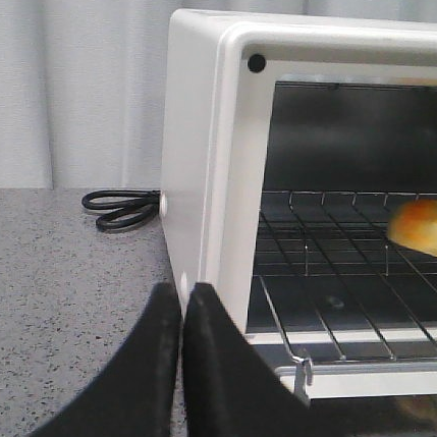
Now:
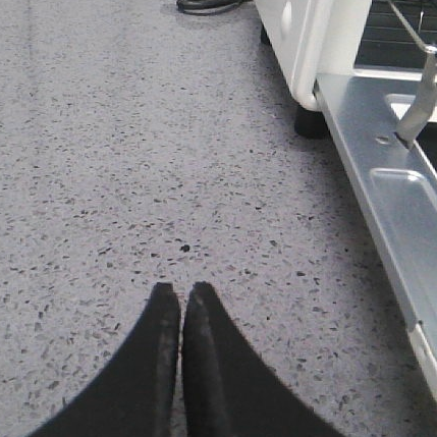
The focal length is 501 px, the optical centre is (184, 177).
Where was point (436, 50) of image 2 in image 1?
[301, 360]
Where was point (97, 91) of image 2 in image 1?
[11, 353]
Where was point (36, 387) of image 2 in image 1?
out of view
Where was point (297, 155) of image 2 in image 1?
hidden
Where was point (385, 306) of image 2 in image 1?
out of view
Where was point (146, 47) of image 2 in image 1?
[64, 283]
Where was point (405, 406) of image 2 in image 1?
out of view
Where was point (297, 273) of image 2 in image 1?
out of view
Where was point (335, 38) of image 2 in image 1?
hidden
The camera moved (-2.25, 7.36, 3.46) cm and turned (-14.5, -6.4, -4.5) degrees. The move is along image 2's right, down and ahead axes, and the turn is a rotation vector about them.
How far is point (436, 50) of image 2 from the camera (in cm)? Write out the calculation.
Match in image 1: (301, 360)
Lens distortion: small
With the camera's turn undone = (301, 360) rotated by (14.5, 6.4, 4.5) degrees = (343, 239)
Shift in y = 239 - 50 = 189 px
Pixels from centre = 239 - 177 = 62 px
Depth = (focal length * move down - pixels from centre * move ahead) / shift = (501 * 7.36 - 62 * 3.46) / 189 = (3687.36 - 214.52) / 189 = 3472.84 / 189 = 18.4 cm
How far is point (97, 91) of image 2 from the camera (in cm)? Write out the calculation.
Match in image 1: (11, 353)
Lens distortion: small
With the camera's turn undone = (11, 353) rotated by (14.5, 6.4, 4.5) degrees = (71, 206)
Shift in y = 206 - 91 = 115 px
Pixels from centre = 206 - 177 = 29 px
Depth = (focal length * move down - pixels from centre * move ahead) / shift = (501 * 7.36 - 29 * 3.46) / 115 = (3687.36 - 100.34) / 115 = 3587.02 / 115 = 31.2 cm
